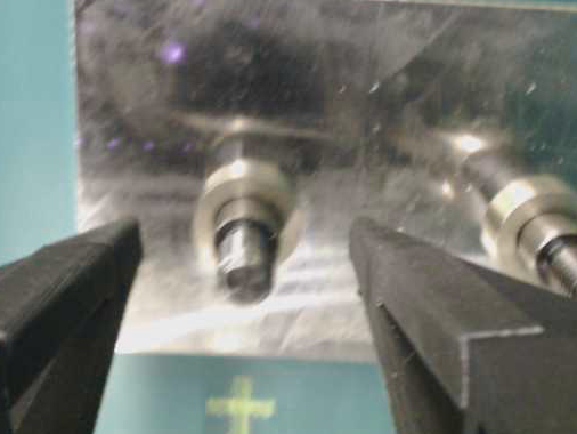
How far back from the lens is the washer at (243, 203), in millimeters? 162mm.
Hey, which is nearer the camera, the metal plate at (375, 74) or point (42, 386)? Point (42, 386).
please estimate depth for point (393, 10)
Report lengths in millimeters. 176mm.
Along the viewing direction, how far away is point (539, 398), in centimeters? 8.0cm.
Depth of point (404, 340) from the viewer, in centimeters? 13.0cm.
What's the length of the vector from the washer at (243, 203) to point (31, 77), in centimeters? 8.0cm.
